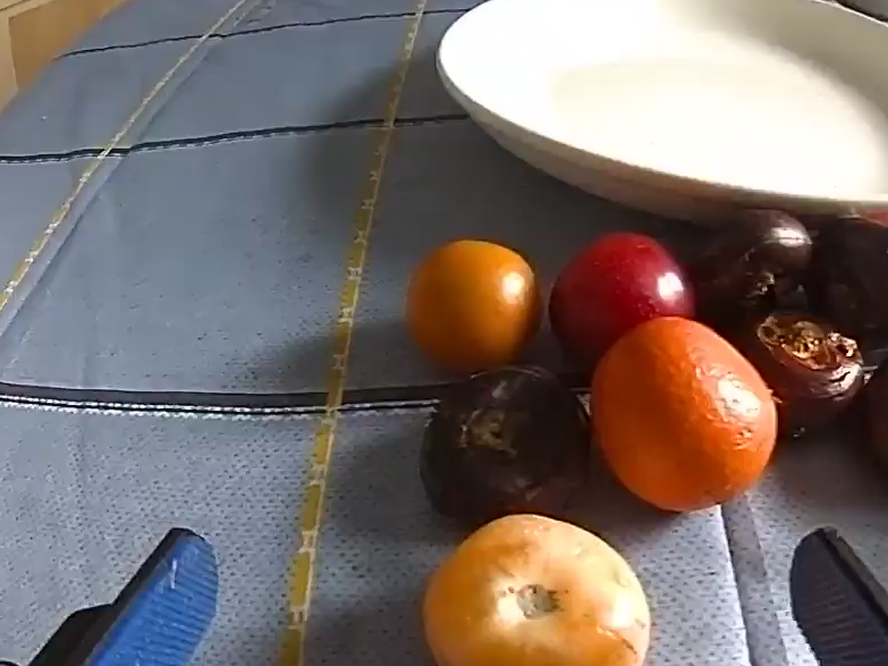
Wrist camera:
If the two vertical halves of the frame changed places, would the dark red fruit at column 626, row 278 be found to the right of the centre line?
no
Working up from the photo's lower edge, would the dark red fruit at column 626, row 278 be met later than the orange at column 683, row 416?
yes
Printing this photo line by line beginning at the top, would the dark red fruit at column 626, row 278 start printing earlier than the orange at column 683, row 416?
yes
